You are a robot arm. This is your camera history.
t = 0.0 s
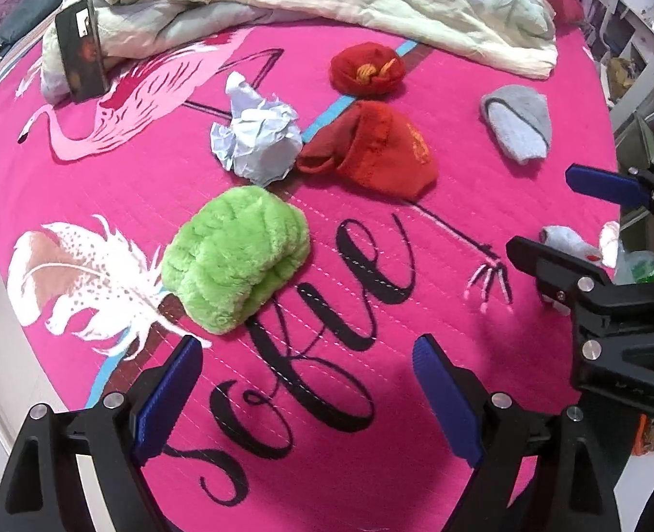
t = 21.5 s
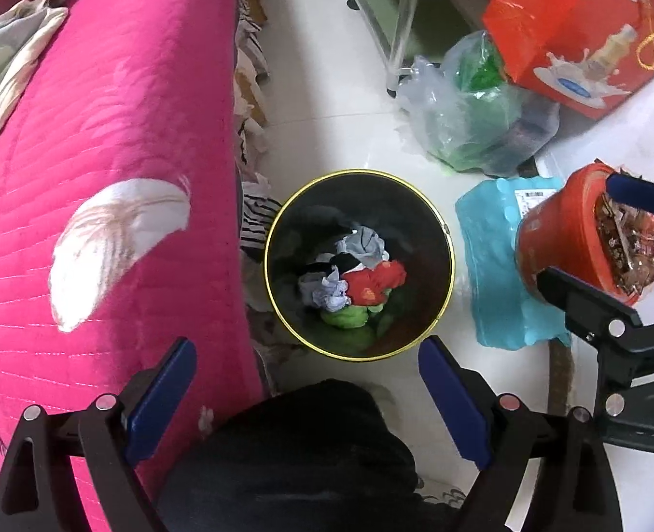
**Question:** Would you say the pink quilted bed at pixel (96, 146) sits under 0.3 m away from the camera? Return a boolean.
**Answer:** true

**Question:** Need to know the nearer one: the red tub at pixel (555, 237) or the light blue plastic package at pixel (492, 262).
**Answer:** red tub

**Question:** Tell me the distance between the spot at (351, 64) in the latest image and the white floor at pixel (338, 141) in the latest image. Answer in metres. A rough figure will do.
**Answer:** 0.27

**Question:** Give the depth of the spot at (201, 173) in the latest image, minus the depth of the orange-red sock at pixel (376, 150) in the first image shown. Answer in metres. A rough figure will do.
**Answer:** 0.05

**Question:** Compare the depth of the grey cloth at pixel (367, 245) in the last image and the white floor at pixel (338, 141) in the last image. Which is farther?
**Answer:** white floor

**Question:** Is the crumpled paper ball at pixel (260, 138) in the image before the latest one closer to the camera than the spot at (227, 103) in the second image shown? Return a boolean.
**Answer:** true

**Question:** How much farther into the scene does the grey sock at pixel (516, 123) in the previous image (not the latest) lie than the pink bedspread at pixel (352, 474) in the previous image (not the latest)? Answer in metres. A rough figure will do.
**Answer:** 0.04

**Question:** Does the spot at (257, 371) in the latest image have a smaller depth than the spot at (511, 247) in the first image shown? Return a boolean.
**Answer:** false

